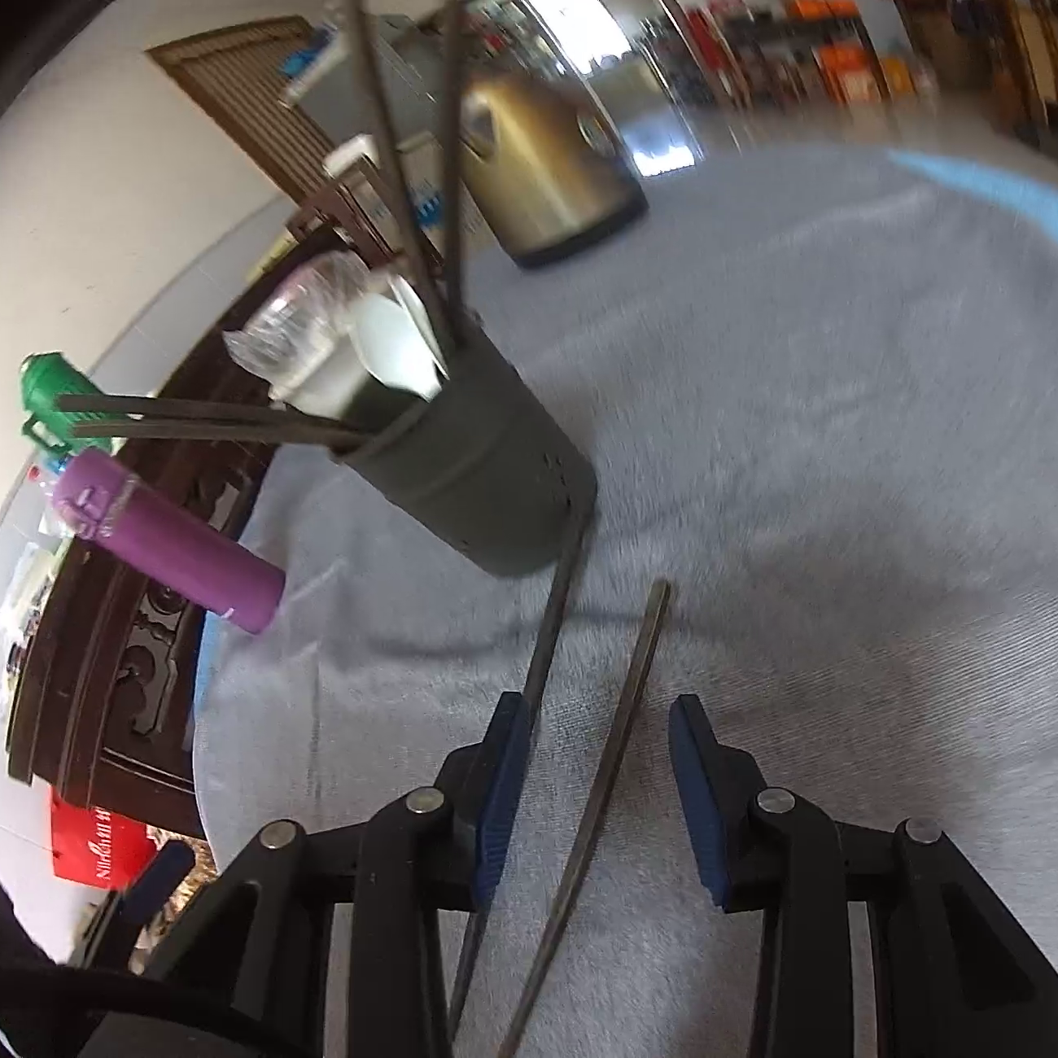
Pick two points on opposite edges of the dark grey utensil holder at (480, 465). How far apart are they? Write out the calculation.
True size ≈ 7.0 cm
Opposite edges: (427, 528), (543, 407)
Size in pixels = sqrt((543 - 427)^2 + (528 - 407)^2) = 168 px
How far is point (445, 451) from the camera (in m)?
0.169
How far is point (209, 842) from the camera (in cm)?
27.3
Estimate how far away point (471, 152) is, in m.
0.318
